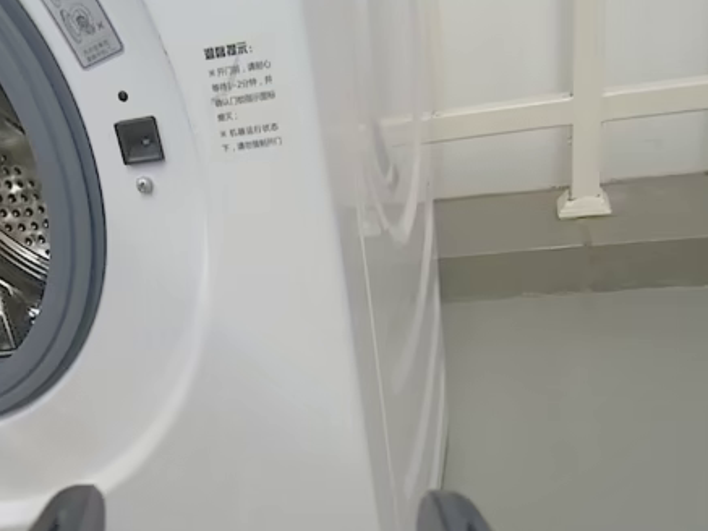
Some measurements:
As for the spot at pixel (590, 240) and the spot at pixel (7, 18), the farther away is the spot at pixel (590, 240).
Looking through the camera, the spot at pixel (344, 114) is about 37.6cm away.
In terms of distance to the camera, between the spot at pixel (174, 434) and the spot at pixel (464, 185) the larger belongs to the spot at pixel (464, 185).
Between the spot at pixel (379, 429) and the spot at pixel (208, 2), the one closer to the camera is the spot at pixel (208, 2).
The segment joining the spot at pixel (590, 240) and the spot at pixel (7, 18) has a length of 84.9cm.
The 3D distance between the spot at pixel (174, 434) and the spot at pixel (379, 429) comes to 11.4cm.
